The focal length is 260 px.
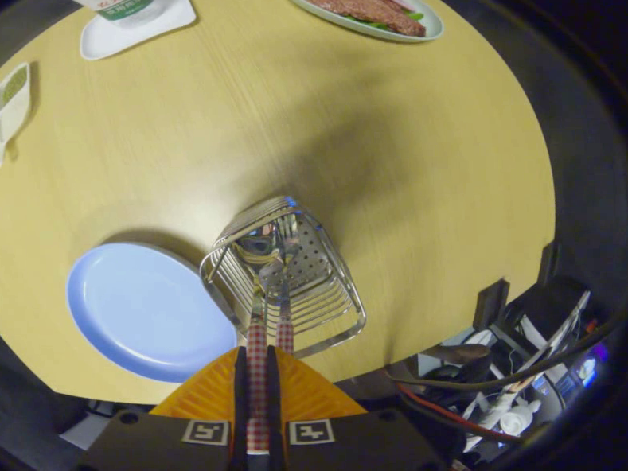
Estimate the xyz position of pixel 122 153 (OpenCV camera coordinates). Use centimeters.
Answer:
(-18.1, -9.9, 19.3)

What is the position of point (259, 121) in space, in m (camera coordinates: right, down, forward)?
(-0.045, -0.121, 0.215)

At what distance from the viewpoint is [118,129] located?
0.185 meters

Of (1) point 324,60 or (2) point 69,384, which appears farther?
(2) point 69,384

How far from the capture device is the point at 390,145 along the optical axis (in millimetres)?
241

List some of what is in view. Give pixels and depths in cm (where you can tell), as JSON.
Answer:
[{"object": "checked handle", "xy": [257, 374], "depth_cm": 10.7}, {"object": "wire cutlery holder", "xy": [296, 286]}, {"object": "bare blue plate", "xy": [141, 310], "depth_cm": 23.4}]

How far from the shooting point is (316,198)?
0.242 metres

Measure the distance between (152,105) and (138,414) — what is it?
274 millimetres

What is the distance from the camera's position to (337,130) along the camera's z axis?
9.03 inches

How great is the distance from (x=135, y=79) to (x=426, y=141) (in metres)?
0.310

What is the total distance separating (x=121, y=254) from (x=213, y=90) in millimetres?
211

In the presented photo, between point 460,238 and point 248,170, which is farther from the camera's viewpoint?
point 460,238

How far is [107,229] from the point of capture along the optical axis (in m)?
0.210

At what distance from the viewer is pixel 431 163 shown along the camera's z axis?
0.252m

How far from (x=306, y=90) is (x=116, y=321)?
1.185 ft

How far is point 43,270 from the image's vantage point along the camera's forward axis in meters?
0.197

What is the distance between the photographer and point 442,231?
10.79 inches
